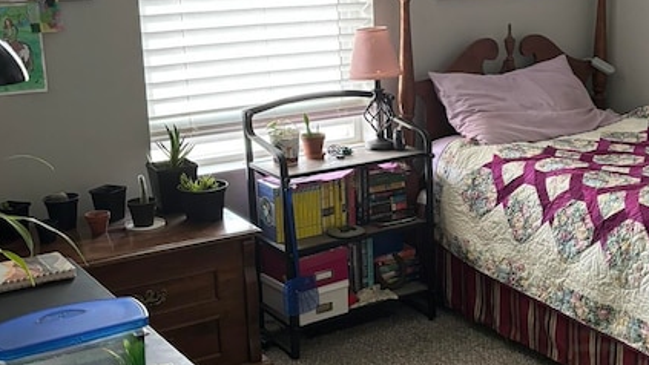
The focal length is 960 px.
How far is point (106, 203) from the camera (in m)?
3.279
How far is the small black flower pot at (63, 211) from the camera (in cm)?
315.2
